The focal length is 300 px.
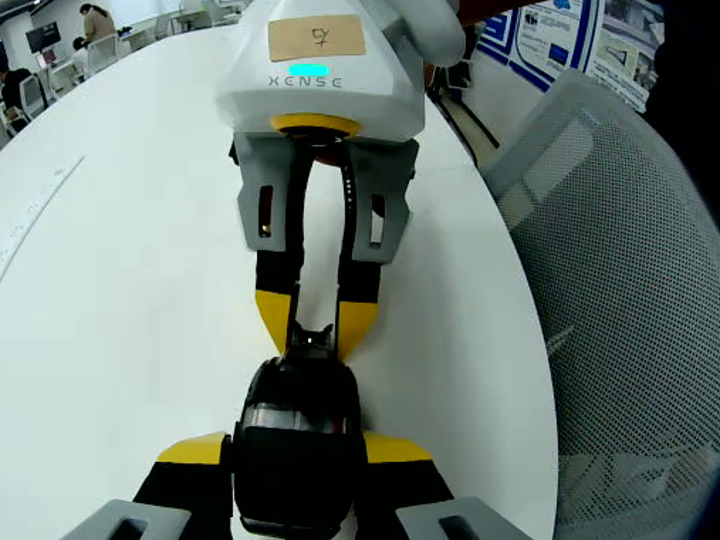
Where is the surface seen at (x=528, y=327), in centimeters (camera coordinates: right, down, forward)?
(14.6, 4.5, 22.5)

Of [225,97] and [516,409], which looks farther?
[516,409]

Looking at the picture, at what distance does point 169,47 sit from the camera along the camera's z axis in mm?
830

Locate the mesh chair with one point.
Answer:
(608, 284)

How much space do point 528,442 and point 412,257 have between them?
0.574 ft

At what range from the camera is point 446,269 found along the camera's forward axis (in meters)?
0.246

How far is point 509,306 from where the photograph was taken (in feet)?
0.769

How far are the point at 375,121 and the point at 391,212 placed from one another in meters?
0.067

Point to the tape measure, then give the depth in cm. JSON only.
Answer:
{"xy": [297, 446], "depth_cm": 8.0}

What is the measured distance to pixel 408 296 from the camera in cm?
22.6

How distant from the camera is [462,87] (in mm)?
2239

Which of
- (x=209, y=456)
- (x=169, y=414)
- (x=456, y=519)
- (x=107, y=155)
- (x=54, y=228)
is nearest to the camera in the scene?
(x=456, y=519)

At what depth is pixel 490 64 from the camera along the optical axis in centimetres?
180.9

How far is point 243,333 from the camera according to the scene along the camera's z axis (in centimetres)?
19.0

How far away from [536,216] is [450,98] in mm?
2763

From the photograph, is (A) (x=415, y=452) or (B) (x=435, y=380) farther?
(B) (x=435, y=380)

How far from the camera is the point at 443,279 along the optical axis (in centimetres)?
24.0

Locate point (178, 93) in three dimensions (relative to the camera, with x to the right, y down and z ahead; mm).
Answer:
(-344, -368, 448)

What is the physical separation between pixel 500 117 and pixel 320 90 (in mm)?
2416
